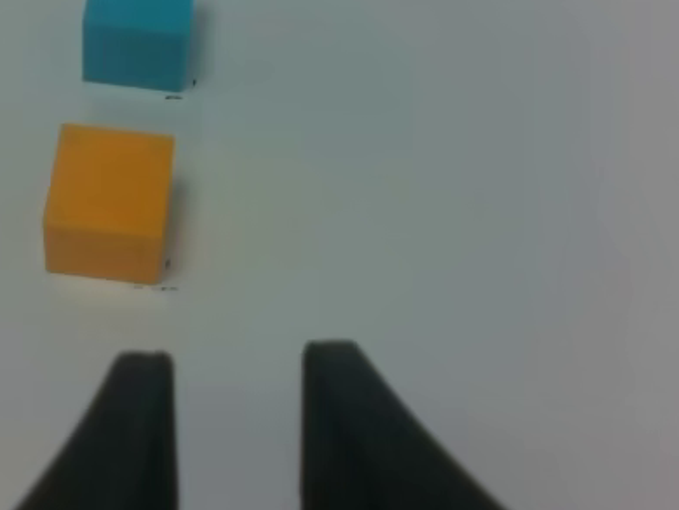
To sit at the horizontal centre of the frame, the teal-blue cube seen at <138, 26> should move right.
Considering only the image's vertical axis, the way the orange block seen at <110, 181> lies from the teal-blue cube seen at <138, 26> is down.
For horizontal centring in the image, the orange block seen at <110, 181> has to move to the right.
